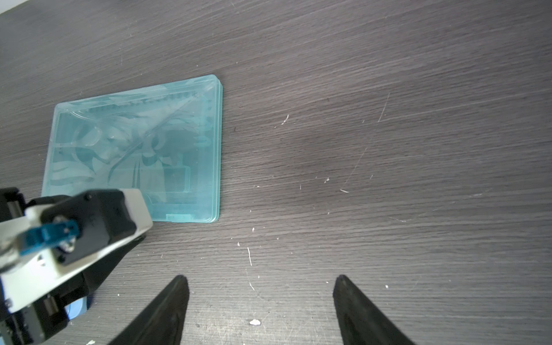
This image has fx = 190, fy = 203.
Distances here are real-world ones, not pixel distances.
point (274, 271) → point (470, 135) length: 202 mm
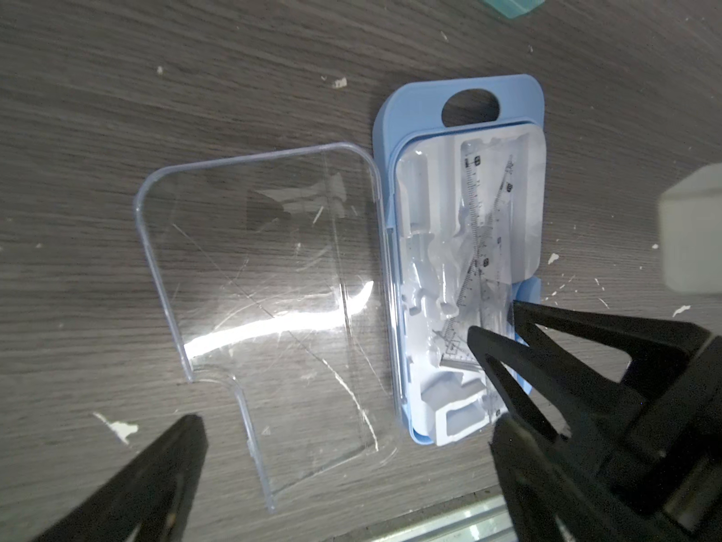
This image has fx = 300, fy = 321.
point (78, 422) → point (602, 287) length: 361 mm
